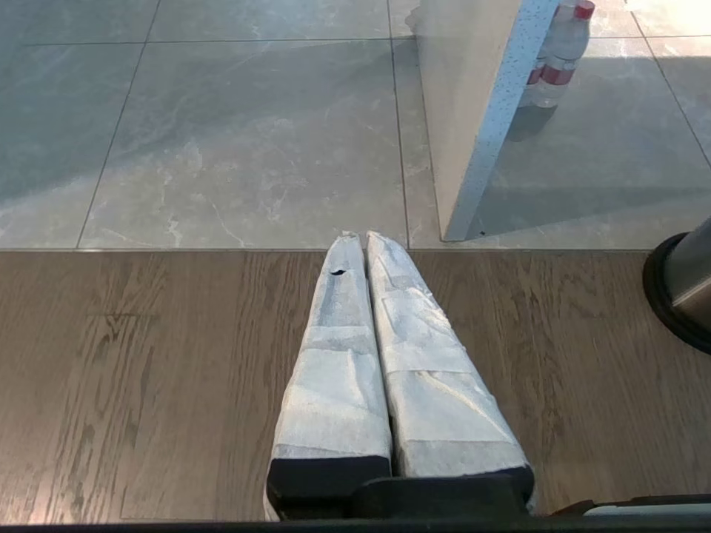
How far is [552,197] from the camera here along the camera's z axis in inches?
37.78

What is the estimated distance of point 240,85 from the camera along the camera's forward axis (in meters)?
1.108

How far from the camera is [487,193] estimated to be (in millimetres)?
959

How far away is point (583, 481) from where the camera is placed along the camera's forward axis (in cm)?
69.4

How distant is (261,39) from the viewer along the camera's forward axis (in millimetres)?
1202

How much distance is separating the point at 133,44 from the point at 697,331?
1.337 meters

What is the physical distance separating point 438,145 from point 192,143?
50.8 centimetres

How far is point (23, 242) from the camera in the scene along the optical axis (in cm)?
85.4

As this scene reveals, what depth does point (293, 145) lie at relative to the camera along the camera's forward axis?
1.009m

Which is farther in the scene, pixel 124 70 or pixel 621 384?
pixel 124 70

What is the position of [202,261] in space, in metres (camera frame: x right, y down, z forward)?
(-0.278, -0.008, 0.850)

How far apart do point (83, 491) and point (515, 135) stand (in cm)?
101.3

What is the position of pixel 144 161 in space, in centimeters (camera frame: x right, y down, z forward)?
(-44.1, -21.9, 97.2)

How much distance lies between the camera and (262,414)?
0.714 meters

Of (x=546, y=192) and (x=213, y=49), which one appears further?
(x=213, y=49)

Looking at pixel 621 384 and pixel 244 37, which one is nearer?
pixel 621 384

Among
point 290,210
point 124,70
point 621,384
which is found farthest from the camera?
point 124,70

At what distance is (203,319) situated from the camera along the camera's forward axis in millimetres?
790

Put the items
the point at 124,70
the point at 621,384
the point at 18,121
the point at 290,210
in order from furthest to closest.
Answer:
the point at 124,70 → the point at 18,121 → the point at 290,210 → the point at 621,384

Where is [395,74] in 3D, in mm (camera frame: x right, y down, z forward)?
(88, -449, 1143)

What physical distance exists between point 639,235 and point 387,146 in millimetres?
502

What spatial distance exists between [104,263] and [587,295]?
2.785 feet

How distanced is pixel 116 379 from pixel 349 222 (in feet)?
1.579
